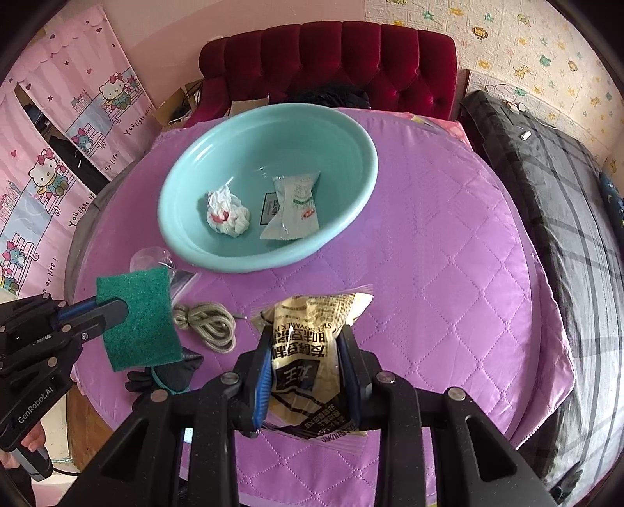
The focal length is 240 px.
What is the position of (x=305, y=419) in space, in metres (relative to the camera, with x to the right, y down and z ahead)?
(-0.001, 0.065, 0.090)

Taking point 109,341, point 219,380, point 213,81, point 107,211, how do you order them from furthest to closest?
point 213,81
point 107,211
point 109,341
point 219,380

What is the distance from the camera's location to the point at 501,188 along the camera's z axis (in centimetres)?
28.6

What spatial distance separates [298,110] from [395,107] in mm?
888

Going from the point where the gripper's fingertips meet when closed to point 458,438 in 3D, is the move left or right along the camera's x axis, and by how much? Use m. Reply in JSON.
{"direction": "right", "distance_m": 0.042}

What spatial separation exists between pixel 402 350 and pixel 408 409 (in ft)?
0.626

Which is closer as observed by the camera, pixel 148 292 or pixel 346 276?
pixel 148 292

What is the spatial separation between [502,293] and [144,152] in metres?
1.816

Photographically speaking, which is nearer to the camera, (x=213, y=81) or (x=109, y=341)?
(x=109, y=341)

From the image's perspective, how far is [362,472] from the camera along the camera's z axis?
18.7 cm

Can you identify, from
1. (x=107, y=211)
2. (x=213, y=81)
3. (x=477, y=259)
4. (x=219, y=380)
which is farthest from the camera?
(x=213, y=81)

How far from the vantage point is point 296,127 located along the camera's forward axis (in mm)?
313

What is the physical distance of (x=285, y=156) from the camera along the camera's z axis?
1.151 feet

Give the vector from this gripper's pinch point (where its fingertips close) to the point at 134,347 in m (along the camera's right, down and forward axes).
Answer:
(-0.127, 0.019, 0.005)

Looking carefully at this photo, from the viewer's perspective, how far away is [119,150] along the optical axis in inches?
36.94

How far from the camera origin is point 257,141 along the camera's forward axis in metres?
0.334

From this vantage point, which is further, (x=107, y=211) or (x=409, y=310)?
(x=107, y=211)

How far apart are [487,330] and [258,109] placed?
43.6cm

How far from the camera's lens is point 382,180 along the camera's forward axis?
0.326 m

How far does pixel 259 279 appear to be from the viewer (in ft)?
0.977

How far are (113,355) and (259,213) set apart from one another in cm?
26.6

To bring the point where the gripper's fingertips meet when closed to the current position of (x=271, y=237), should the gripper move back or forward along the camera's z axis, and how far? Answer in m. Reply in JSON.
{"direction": "forward", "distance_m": 0.149}

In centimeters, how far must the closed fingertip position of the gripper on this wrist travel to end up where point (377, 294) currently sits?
15.6

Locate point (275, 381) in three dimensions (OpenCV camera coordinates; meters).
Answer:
(-0.015, 0.050, 0.099)

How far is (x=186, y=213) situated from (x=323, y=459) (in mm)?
342

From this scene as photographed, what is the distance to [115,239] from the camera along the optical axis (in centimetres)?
36.7

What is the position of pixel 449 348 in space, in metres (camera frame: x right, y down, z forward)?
(0.156, 0.086, 0.221)
